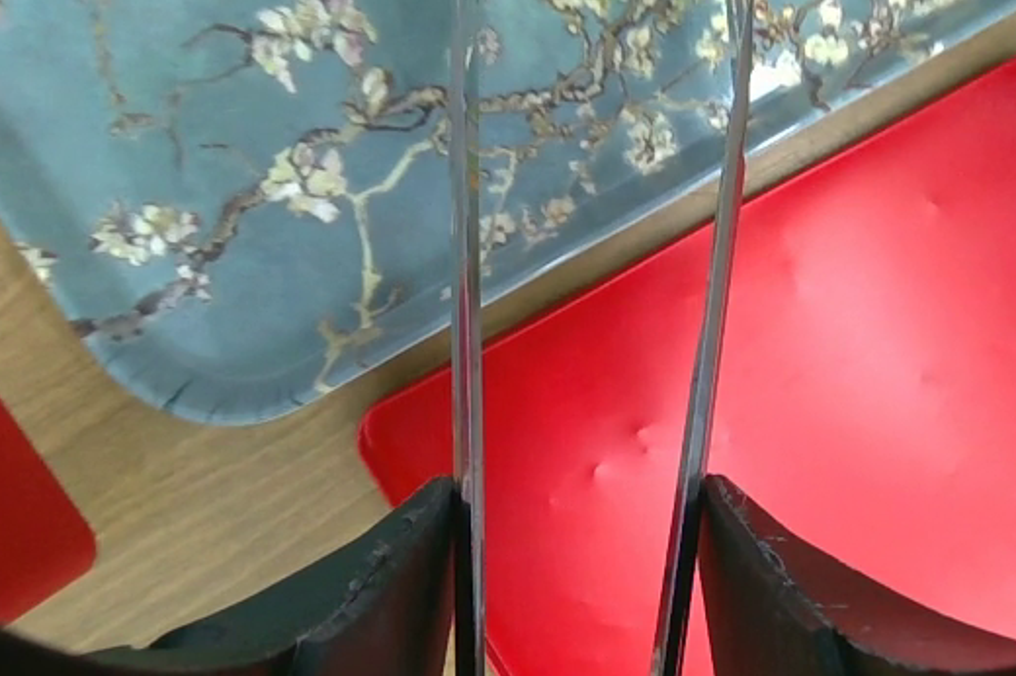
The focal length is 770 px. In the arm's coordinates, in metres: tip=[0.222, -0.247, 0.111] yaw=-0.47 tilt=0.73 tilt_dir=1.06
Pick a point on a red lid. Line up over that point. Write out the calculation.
Red lid: pixel (22, 540)
Going straight down, the gripper lands at: (569, 410)
Error right in the image ≈ -0.164 m
Error up in the image ≈ -0.034 m
Image right, in the arm's axes = (cos(yaw), sin(yaw)) = (cos(-0.47), sin(-0.47)) = (0.892, -0.453)
Image up, in the arm's axes = (-sin(yaw), cos(yaw)) = (0.453, 0.892)
Move = error right × image right + error up × image up = -0.164 × (0.892, -0.453) + (-0.034) × (0.453, 0.892) = (-0.162, 0.044) m
Target = tip + move = (0.222, -0.247) + (-0.162, 0.044) = (0.060, -0.203) m
Distance to move = √((-0.162)² + 0.044²) = 0.168 m
Lined up before the move (within 0.02 m)? 0.168 ≥ 0.02, so no
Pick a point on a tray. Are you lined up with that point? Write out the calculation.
Tray: pixel (200, 124)
Going straight down, the gripper lands at: (569, 410)
Error right in the image ≈ -0.109 m
Error up in the image ≈ 0.088 m
Image right, in the arm's axes = (cos(yaw), sin(yaw)) = (cos(-0.47), sin(-0.47)) = (0.892, -0.453)
Image up, in the arm's axes = (-sin(yaw), cos(yaw)) = (0.453, 0.892)
Move = error right × image right + error up × image up = -0.109 × (0.892, -0.453) + 0.088 × (0.453, 0.892) = (-0.057, 0.128) m
Target = tip + move = (0.222, -0.247) + (-0.057, 0.128) = (0.165, -0.119) m
Distance to move = √((-0.057)² + 0.128²) = 0.140 m
Lined up (within 0.02 m)? 0.140 ≥ 0.02, so no
